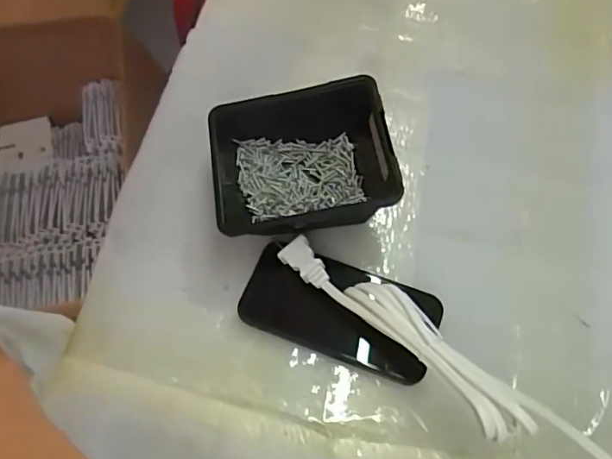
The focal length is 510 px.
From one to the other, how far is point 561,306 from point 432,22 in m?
0.341

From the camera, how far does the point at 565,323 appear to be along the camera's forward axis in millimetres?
402

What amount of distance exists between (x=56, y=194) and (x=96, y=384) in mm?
841

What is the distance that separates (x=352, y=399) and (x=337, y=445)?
0.116 ft

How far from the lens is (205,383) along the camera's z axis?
0.374 metres

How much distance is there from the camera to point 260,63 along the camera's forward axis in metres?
0.556

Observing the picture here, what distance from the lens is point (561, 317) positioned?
0.404m

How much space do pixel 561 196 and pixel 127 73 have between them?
1.044 m

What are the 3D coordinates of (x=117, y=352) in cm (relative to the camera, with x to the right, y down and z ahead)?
(-14.2, 9.4, 38.6)

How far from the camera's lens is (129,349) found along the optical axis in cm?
38.9

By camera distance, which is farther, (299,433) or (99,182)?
(99,182)

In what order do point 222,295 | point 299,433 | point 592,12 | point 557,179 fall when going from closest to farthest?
point 299,433 → point 222,295 → point 557,179 → point 592,12

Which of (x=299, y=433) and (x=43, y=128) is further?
(x=43, y=128)

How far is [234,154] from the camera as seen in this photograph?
460 millimetres

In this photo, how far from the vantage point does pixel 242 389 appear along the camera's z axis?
37.4cm

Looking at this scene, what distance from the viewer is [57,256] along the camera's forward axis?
103.3 cm

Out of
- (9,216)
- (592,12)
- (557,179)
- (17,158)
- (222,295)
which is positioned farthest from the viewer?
(17,158)

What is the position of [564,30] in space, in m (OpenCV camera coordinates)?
(0.277, -0.211, 0.556)

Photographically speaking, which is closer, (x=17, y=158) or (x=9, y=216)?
(x=9, y=216)

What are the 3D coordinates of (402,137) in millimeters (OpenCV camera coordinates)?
(92, -86, 491)

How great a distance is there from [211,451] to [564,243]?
1.107 ft

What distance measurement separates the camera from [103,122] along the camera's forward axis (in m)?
1.237

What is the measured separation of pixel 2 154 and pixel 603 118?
128.7 centimetres
